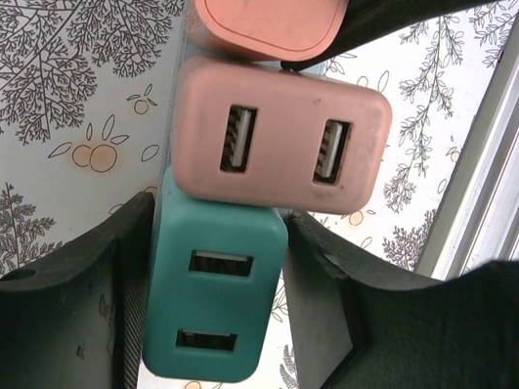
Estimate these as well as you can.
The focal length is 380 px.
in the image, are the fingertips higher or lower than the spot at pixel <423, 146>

The fingertips are lower in the image.

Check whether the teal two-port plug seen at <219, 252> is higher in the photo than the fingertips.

No.

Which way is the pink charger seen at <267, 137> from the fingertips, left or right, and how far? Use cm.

Looks like 1.0 cm to the right.

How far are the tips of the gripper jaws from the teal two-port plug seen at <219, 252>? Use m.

Close to 0.062 m.

